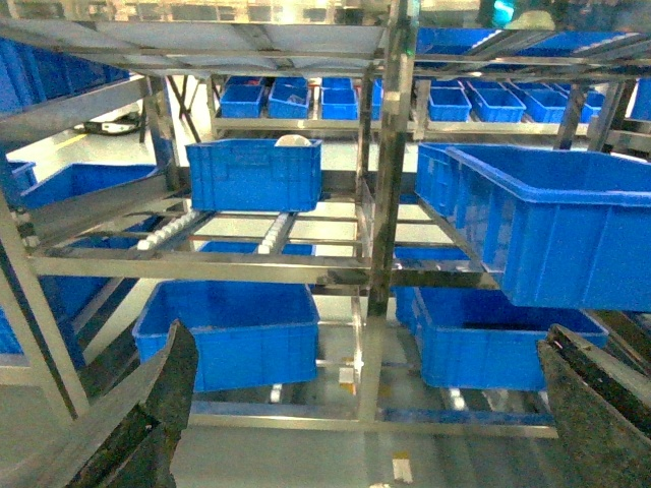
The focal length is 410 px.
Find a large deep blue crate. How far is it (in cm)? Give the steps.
Location: (254, 330)
Opposite edges: (133, 334), (316, 338)
Span in the image = √((316 - 133)² + (338 - 334)²) = 183 px
Real span ≈ 41.1 cm
Depth = focal length × real span / span in the image = 410 × 41.1 / 183 = 92.1 cm
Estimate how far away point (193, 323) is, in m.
1.211
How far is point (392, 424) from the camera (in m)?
0.925
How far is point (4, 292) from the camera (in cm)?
77.0
